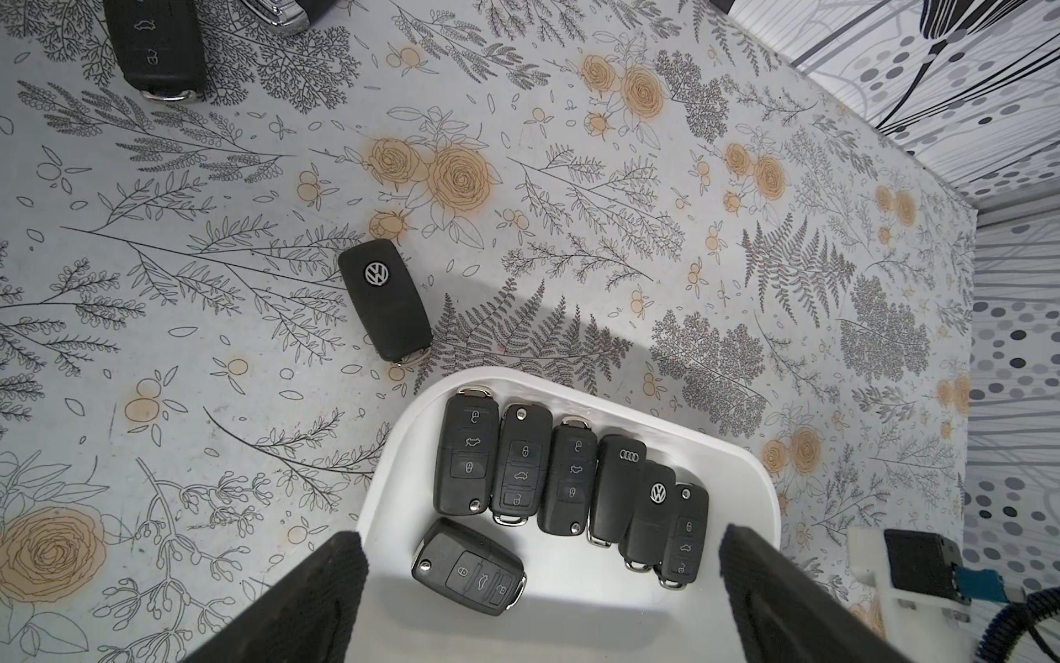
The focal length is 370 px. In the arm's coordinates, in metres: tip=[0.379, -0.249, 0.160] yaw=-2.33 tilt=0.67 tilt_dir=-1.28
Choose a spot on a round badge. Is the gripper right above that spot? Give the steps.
Round badge: at (377, 273)
Spot straight below the gripper: (453, 450)
Offset right in the image ≈ -0.044 m
Offset up in the image ≈ 0.095 m
Image right, in the arm's axes = (cos(yaw), sin(yaw)) = (cos(-2.33), sin(-2.33)) = (-0.688, -0.725)
Image up, in the arm's axes = (-sin(yaw), cos(yaw)) = (0.725, -0.688)
Move = offset right × image right + offset up × image up = -0.044 × (-0.688, -0.725) + 0.095 × (0.725, -0.688) = (0.099, -0.033) m
New position = tip + move = (0.379, -0.249) + (0.099, -0.033) = (0.478, -0.282) m
Length of the move = √(0.099² + (-0.033)²) = 0.104 m
Lined up (within 0.02 m)? 0.104 ≥ 0.02, so no
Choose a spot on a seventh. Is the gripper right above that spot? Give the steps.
Seventh: at (466, 568)
Spot straight below the gripper: (453, 450)
Offset right in the image ≈ 0.008 m
Offset up in the image ≈ -0.062 m
Image right, in the arm's axes = (cos(yaw), sin(yaw)) = (cos(-2.33), sin(-2.33)) = (-0.688, -0.725)
Image up, in the arm's axes = (-sin(yaw), cos(yaw)) = (0.725, -0.688)
Move = offset right × image right + offset up × image up = 0.008 × (-0.688, -0.725) + (-0.062) × (0.725, -0.688) = (-0.050, 0.037) m
New position = tip + move = (0.379, -0.249) + (-0.050, 0.037) = (0.329, -0.212) m
Length of the move = √((-0.050)² + 0.037²) = 0.062 m
Lined up (within 0.02 m)? 0.062 ≥ 0.02, so no
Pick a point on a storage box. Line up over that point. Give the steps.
Storage box: at (745, 475)
Spot straight below the gripper: (453, 450)
Offset right in the image ≈ 0.179 m
Offset up in the image ≈ -0.020 m
Image right, in the arm's axes = (cos(yaw), sin(yaw)) = (cos(-2.33), sin(-2.33)) = (-0.688, -0.725)
Image up, in the arm's axes = (-sin(yaw), cos(yaw)) = (0.725, -0.688)
Move = offset right × image right + offset up × image up = 0.179 × (-0.688, -0.725) + (-0.020) × (0.725, -0.688) = (-0.138, -0.116) m
New position = tip + move = (0.379, -0.249) + (-0.138, -0.116) = (0.241, -0.365) m
Length of the move = √((-0.138)² + (-0.116)²) = 0.180 m
Lined up before moving (within 0.02 m)? 0.180 ≥ 0.02, so no
